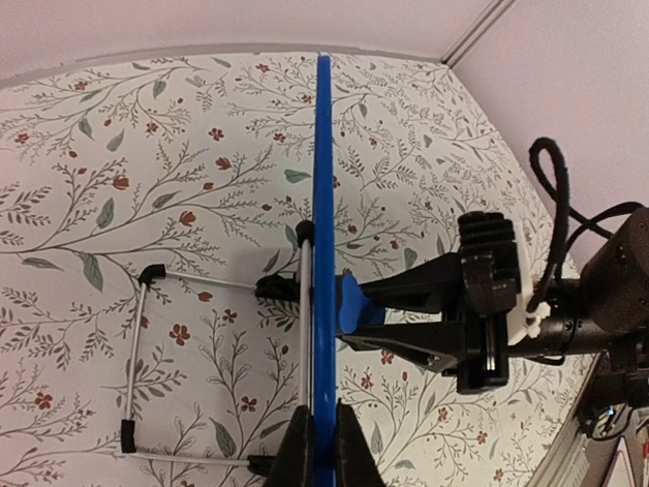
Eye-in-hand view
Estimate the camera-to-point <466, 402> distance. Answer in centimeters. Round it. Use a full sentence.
The z-distance from the camera to point <466, 402> is 35 centimetres.

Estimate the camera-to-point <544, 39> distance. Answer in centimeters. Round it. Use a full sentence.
The z-distance from the camera to point <544, 39> is 57 centimetres.

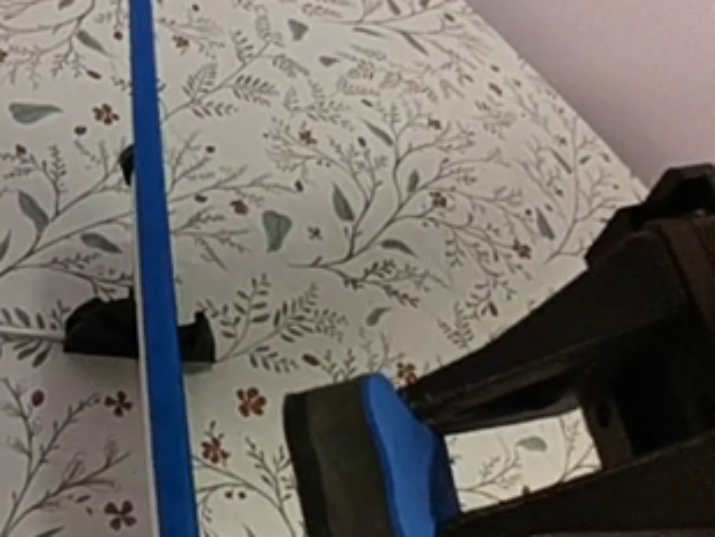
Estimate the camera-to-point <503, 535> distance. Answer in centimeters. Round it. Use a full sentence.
The z-distance from the camera to point <503, 535> is 15 centimetres.

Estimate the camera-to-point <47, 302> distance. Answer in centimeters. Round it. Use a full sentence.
The z-distance from the camera to point <47, 302> is 36 centimetres.

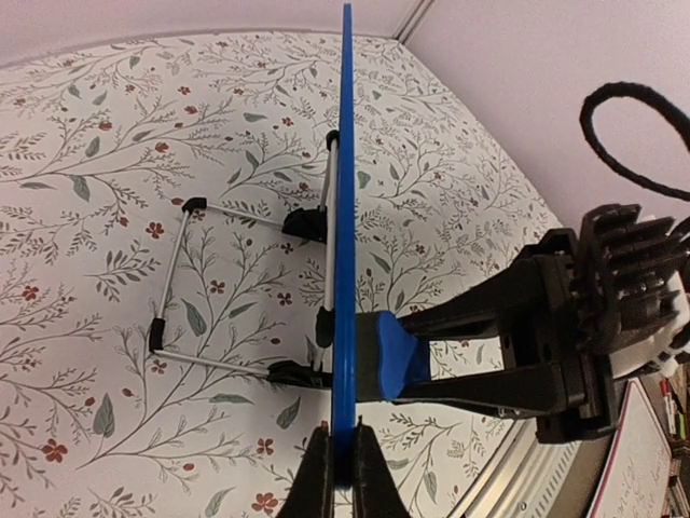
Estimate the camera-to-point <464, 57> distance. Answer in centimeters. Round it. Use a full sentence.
The z-distance from the camera to point <464, 57> is 77 centimetres.

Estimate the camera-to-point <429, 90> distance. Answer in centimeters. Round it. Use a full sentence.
The z-distance from the camera to point <429, 90> is 71 centimetres.

